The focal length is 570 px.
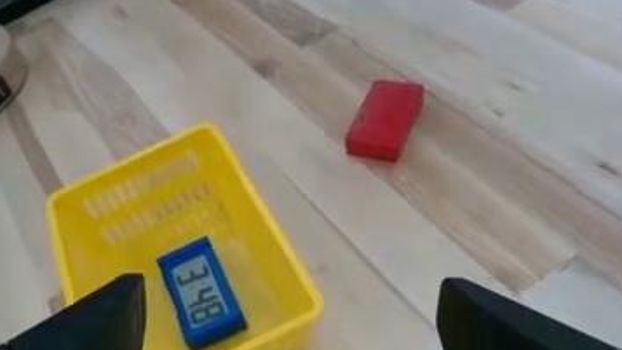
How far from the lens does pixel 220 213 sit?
14.64 inches

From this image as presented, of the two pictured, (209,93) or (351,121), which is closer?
(351,121)

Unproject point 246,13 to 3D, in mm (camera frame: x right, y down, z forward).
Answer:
(-61, -150, 531)

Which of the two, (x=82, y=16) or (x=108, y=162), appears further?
(x=82, y=16)

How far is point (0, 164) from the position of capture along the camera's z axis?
44.1cm

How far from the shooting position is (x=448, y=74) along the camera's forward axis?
0.433 m

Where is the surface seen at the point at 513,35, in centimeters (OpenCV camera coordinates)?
(14.9, -10.4, 45.1)

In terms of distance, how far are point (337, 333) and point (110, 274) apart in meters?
0.150

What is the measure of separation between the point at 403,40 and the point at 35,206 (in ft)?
1.028

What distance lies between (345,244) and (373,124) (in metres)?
0.088

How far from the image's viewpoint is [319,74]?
45.5 cm

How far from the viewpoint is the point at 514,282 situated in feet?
1.035

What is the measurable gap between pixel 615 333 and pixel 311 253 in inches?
6.31

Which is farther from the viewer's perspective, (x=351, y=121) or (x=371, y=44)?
(x=371, y=44)

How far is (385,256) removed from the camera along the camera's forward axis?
1.103 ft

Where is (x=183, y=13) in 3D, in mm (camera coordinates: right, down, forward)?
(-125, -158, 548)

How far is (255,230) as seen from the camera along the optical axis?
32.0cm

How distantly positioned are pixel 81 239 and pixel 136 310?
26.1 cm

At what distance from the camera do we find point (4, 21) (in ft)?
1.941

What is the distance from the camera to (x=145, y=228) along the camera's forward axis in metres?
0.358

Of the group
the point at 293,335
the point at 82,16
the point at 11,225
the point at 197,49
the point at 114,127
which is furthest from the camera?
the point at 82,16

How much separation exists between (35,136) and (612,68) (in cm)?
43.9

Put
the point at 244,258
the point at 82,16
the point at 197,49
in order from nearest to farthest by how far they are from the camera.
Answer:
the point at 244,258
the point at 197,49
the point at 82,16
